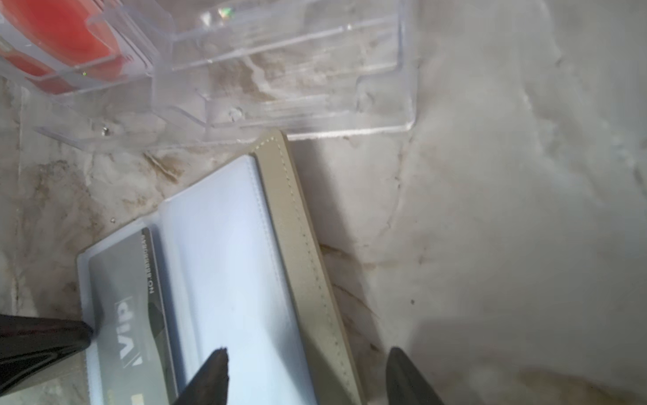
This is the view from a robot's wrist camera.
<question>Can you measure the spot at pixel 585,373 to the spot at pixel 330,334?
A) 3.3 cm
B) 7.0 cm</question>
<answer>B</answer>
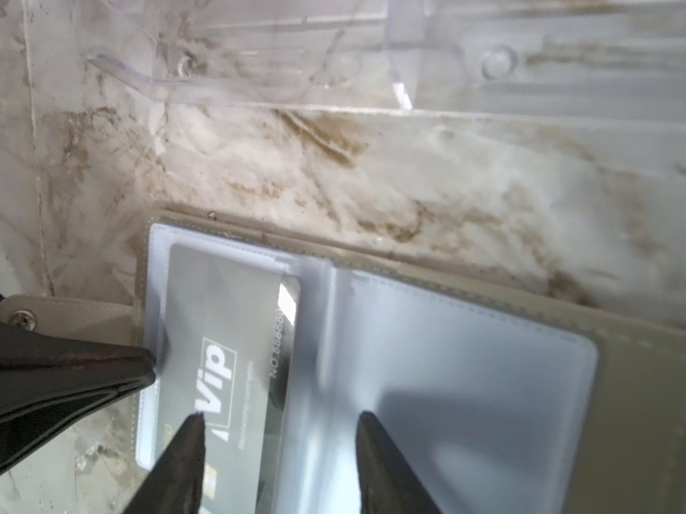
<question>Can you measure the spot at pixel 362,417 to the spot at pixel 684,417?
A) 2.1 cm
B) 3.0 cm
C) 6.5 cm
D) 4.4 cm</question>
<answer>C</answer>
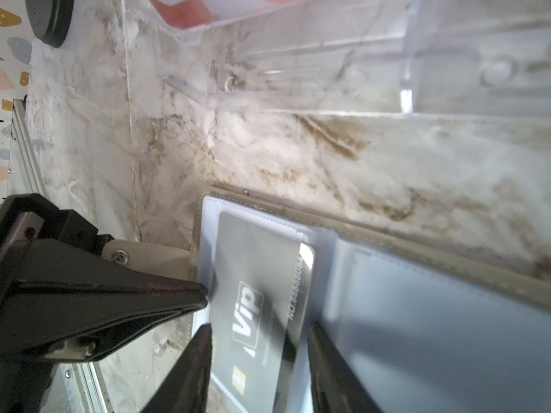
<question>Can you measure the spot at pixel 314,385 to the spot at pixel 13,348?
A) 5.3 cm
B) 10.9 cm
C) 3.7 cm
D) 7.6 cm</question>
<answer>B</answer>
